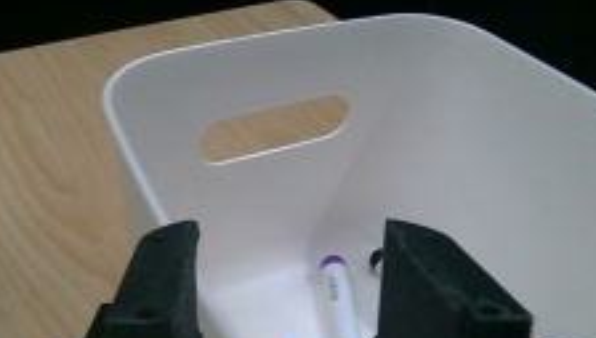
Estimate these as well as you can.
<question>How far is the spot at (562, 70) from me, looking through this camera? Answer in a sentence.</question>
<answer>In camera coordinates, the spot at (562, 70) has a depth of 1.647 m.</answer>
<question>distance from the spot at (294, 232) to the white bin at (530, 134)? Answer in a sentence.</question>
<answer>The spot at (294, 232) and the white bin at (530, 134) sit about 0.134 m from each other.</answer>
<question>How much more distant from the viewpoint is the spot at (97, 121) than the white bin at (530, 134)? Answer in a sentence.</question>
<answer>The depth offset of the spot at (97, 121) relative to the white bin at (530, 134) is 0.174 m.</answer>
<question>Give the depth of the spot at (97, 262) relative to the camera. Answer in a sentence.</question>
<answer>The distance between the lens and the spot at (97, 262) is 0.333 m.</answer>
